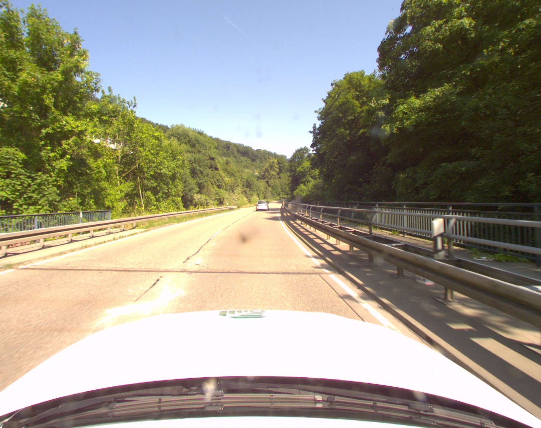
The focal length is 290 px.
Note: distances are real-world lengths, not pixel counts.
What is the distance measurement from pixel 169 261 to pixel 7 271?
3.46 metres

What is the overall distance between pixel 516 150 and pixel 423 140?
817 centimetres

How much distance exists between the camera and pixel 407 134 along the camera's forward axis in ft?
67.6

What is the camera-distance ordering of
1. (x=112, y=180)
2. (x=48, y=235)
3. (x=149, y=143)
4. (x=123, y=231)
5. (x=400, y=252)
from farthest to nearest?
1. (x=149, y=143)
2. (x=112, y=180)
3. (x=123, y=231)
4. (x=48, y=235)
5. (x=400, y=252)

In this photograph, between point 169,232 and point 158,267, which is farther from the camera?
point 169,232

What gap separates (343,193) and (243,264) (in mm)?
25308

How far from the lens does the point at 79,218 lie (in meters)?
11.5

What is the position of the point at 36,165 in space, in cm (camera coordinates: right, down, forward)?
(-966, -197, 1077)

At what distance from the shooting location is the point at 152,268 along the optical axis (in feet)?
20.9

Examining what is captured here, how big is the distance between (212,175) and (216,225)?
42822mm

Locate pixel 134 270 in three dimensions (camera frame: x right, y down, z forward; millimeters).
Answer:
(-2984, 1229, 6047)

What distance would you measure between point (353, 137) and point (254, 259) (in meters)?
28.3

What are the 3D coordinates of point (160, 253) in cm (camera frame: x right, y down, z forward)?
(-328, 115, 824)

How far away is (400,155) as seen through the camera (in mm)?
21058

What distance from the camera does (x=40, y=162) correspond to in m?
11.1

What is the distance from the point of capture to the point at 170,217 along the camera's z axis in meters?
19.1

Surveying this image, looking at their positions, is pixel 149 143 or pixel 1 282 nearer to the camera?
pixel 1 282

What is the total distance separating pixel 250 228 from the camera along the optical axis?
16.0 metres

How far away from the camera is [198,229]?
49.5ft

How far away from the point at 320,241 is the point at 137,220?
9.62m

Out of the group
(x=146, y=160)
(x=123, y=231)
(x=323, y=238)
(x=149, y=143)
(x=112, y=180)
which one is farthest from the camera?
(x=149, y=143)

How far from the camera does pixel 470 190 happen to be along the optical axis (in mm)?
14979

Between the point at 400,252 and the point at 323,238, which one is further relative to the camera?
the point at 323,238
